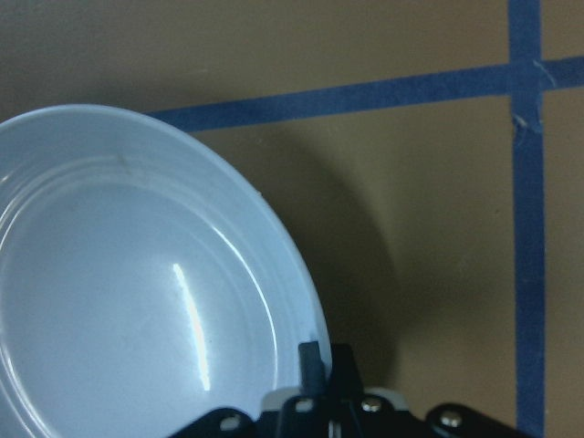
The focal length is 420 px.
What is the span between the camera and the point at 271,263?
0.528ft

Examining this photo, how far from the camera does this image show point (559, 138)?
144mm

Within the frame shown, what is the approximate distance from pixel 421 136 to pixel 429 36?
0.113ft

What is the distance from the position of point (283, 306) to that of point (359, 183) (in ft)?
0.182

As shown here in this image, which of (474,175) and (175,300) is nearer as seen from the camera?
(474,175)

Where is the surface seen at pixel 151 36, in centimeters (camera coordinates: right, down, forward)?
(-5.7, -7.4, 17.1)

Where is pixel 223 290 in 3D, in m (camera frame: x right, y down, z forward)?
(-0.028, 0.029, 0.172)

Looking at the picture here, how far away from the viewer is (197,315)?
17.6cm

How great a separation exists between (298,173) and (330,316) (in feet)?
0.192

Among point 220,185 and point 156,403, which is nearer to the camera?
point 220,185

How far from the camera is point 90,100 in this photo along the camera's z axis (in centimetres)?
18.1

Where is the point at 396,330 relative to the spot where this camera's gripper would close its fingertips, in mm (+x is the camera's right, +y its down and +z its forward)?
(28, -15, 6)

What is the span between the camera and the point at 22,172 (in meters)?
0.186

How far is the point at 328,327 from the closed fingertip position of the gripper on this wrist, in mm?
19

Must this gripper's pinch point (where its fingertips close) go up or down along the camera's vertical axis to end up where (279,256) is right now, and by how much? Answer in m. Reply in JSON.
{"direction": "up", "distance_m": 0.044}

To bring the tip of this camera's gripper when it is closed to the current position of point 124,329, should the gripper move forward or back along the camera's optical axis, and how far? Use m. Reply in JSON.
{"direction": "forward", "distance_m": 0.025}

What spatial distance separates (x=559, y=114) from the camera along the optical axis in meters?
0.143

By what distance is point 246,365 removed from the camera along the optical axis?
0.573ft

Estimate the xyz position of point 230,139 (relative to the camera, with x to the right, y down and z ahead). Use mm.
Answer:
(-25, -33, 170)

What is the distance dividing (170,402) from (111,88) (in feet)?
0.451

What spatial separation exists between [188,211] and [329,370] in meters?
0.082

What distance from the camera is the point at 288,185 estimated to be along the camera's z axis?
167 mm

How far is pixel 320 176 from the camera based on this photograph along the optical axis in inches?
6.46

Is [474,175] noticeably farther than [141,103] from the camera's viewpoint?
No

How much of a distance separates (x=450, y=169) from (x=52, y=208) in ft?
0.539
